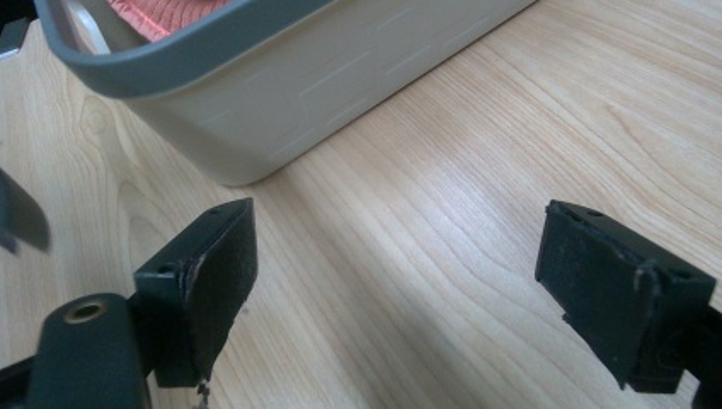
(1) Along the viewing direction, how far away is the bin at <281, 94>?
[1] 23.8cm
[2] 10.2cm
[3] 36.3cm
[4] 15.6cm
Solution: [4]
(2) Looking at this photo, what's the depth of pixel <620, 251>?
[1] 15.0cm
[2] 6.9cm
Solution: [2]
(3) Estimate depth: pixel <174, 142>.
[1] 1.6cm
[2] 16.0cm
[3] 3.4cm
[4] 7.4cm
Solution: [2]
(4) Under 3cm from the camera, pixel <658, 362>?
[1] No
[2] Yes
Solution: [1]
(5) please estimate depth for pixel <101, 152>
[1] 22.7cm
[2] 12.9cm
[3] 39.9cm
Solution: [1]
